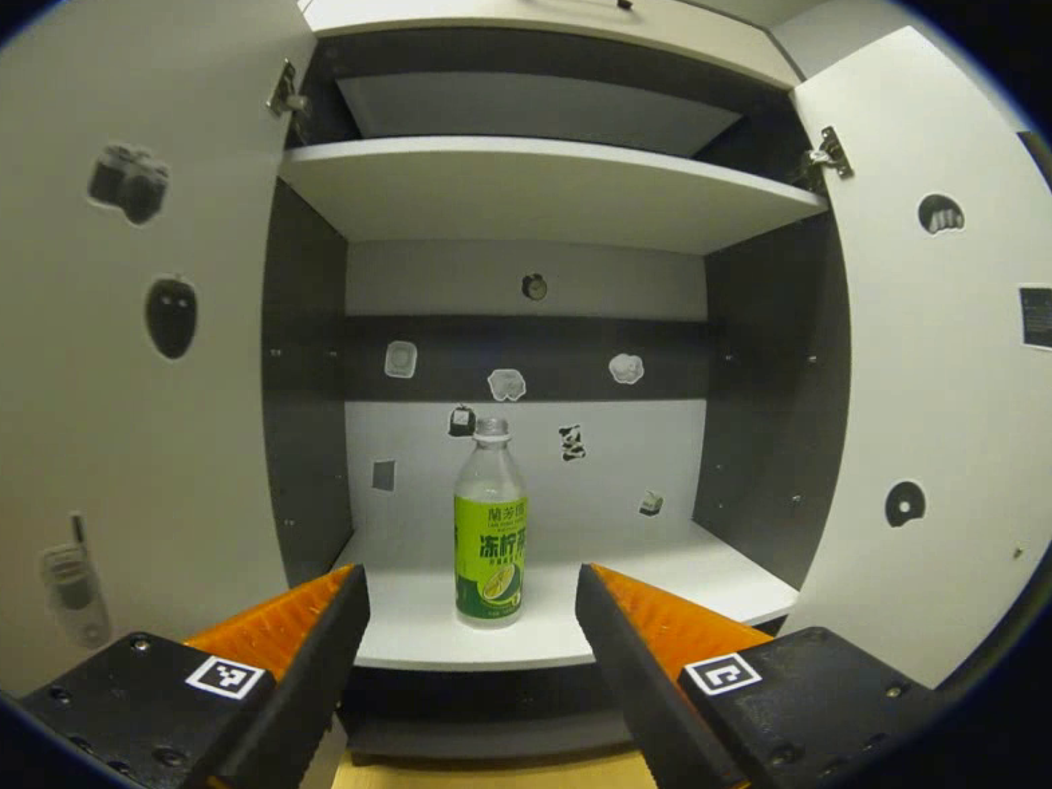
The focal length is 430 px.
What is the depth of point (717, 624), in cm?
8.9
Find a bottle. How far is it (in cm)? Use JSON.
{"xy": [491, 523], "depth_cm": 31.4}
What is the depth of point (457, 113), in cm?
43.5
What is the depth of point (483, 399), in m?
0.52
